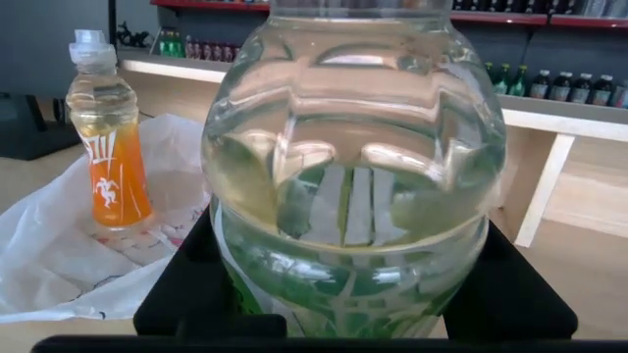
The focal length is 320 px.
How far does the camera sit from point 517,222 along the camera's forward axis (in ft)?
1.443

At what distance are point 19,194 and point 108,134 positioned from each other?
27.1 cm

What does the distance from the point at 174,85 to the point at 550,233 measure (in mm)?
742

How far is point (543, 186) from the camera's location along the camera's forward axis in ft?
1.317

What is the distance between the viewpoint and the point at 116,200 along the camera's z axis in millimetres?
375

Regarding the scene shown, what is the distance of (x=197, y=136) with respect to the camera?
488 mm

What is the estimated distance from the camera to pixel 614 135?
0.342m

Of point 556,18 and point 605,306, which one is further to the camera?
point 556,18

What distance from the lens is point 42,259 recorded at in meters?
0.324

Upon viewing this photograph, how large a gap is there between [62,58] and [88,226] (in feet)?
1.318

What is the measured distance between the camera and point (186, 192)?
1.593 feet

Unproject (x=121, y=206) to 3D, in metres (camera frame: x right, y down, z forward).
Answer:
(-0.229, 0.037, 0.380)

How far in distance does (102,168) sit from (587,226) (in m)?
0.663

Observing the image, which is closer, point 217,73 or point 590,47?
point 217,73

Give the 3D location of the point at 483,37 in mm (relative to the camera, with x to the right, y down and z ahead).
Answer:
(961, -778, 1796)

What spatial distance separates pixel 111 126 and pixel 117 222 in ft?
0.391

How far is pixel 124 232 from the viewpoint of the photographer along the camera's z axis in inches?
15.50

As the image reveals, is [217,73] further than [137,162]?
Yes

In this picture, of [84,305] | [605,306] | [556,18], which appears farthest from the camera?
[556,18]

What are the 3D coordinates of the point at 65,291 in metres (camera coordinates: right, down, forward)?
(-0.228, 0.107, 0.291)

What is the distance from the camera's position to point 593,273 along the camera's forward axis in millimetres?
393

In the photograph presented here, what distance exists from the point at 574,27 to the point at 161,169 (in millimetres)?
2037

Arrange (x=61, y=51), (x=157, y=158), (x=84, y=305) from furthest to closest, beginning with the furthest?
1. (x=61, y=51)
2. (x=157, y=158)
3. (x=84, y=305)
